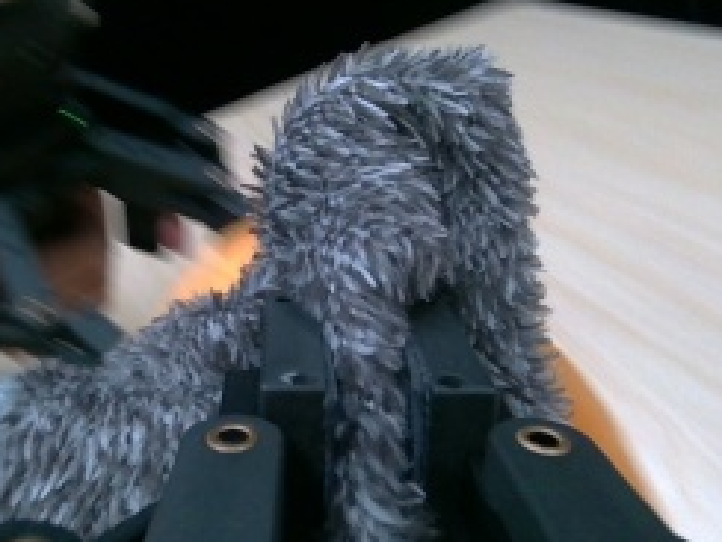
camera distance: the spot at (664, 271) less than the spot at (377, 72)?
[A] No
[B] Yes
[A]

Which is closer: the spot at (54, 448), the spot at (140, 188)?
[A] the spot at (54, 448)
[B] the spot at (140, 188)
[A]

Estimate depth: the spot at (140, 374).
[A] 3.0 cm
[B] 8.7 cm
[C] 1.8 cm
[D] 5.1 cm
[B]

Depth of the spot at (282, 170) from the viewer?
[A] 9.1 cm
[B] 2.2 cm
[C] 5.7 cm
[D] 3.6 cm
[A]

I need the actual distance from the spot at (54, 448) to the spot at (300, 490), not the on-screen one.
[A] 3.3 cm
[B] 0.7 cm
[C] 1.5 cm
[A]

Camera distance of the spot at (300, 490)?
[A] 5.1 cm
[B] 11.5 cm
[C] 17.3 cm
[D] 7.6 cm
[D]

